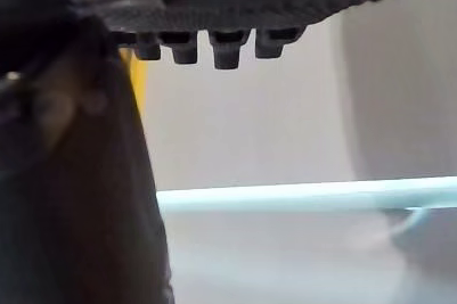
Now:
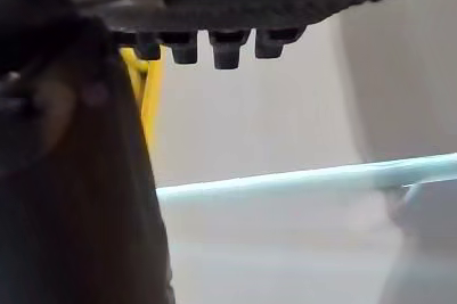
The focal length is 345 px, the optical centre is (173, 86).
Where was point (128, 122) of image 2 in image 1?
on the gripper
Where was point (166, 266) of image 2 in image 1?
on the gripper
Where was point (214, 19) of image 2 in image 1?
on the gripper
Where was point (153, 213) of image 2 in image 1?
on the gripper
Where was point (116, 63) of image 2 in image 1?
on the gripper
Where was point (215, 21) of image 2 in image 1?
on the gripper
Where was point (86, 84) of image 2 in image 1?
on the gripper
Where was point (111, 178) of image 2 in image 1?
on the gripper
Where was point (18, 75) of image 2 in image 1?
on the gripper
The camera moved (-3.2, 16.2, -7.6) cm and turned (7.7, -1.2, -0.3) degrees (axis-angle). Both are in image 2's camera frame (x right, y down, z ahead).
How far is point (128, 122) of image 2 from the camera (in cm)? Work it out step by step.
In image 1: it moves with the camera, so can't triangulate
Depth ≈ 6.2 cm
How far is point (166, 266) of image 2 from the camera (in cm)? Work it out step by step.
In image 1: it moves with the camera, so can't triangulate
Depth ≈ 7.5 cm
